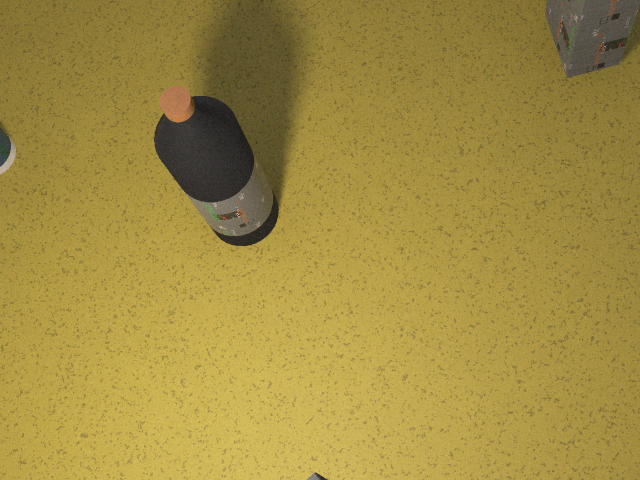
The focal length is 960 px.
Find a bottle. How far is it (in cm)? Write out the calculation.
Pixel: (215, 166)
Edge pixels: (178, 182), (250, 146)
Apparent size = sqrt((250 - 178)^2 + (182 - 146)^2) = 80 px
Actual size ≈ 8.5 cm
Distance = focal length * actual size / apparent size = 960 * 8.5 / 80 = 102.0 cm
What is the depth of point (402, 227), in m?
1.157
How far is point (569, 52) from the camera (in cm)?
114.3
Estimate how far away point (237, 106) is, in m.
1.237
